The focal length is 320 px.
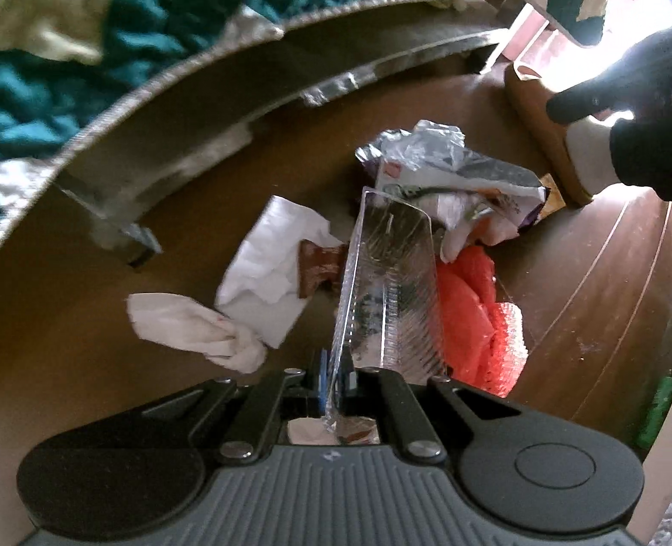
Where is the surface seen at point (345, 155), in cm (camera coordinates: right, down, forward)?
(1.0, -12.7, 33.2)

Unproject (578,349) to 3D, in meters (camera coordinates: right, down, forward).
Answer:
(0.347, 0.109, 0.352)

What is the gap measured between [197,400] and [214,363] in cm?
22.0

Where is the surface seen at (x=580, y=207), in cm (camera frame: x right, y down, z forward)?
(39.1, -10.5, 39.4)

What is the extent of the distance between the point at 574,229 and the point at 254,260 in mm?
446

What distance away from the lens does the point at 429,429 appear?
65mm

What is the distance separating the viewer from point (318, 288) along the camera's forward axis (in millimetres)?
301

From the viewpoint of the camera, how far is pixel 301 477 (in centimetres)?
5.0

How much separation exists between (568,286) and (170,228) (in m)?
0.504

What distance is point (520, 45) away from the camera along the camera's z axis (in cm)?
43.3

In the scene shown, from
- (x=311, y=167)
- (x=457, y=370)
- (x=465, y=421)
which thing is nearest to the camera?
(x=465, y=421)

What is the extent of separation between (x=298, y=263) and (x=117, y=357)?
0.705 ft

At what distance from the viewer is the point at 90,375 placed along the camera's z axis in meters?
0.258

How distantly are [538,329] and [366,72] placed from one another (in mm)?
364

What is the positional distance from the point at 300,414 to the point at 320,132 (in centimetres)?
31.3

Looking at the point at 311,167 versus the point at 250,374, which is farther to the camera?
the point at 311,167

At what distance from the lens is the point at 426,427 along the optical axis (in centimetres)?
6.6

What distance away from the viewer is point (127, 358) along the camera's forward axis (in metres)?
0.268

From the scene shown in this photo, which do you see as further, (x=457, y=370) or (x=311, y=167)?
(x=311, y=167)

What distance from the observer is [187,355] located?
0.909 ft

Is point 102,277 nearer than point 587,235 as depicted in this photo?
Yes

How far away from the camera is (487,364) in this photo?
25.6 centimetres

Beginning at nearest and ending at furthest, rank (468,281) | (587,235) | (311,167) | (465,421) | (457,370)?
(465,421) < (457,370) < (468,281) < (311,167) < (587,235)
